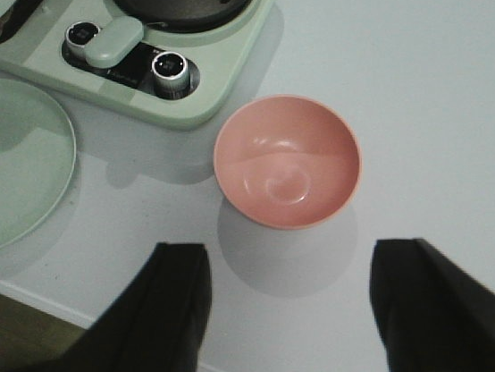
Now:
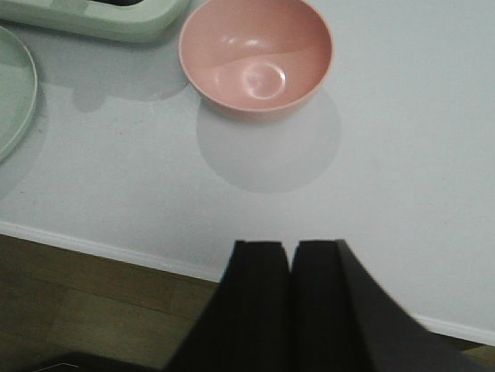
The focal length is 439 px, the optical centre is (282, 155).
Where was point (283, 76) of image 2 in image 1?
[307, 181]
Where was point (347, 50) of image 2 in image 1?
[371, 157]
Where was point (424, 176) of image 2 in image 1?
hidden
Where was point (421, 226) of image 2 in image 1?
hidden
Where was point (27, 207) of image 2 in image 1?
[49, 280]
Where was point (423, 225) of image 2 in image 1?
hidden
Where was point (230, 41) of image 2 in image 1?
[261, 142]
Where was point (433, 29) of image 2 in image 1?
[458, 147]
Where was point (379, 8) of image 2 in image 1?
[408, 116]
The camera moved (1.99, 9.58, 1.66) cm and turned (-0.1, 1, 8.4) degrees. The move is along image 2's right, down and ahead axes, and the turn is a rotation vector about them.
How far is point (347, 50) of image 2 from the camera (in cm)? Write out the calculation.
In image 1: (371, 157)
Lens distortion: small
Without the rotation = (371, 157) rotated by (0.1, -1, -8.4) degrees = (362, 144)
Shift in y = 144 - 50 = 94 px
Pixels from centre = 144 - 155 = -11 px
Depth = (focal length * move down - pixels from centre * move ahead) / shift = (439 * 9.58 - (-11) * 1.66) / 94 = (4205.62 - (-18.26)) / 94 = 4223.88 / 94 = 44.9 cm
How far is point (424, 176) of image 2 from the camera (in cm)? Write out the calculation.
In image 1: hidden, so can't triangulate
Depth ≈ 40.0 cm
